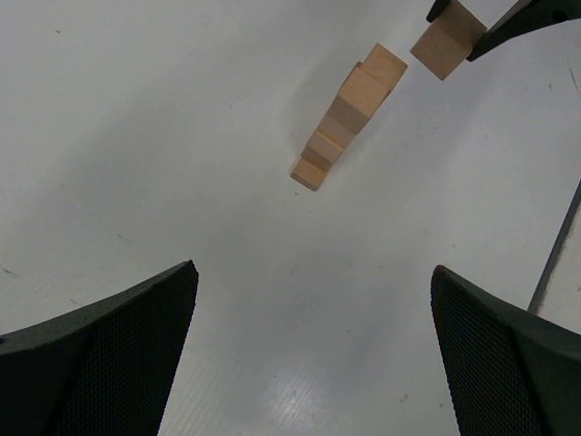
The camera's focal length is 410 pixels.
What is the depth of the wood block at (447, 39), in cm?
25.1
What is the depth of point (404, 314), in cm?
40.7
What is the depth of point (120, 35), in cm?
39.3
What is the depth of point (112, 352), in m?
0.09
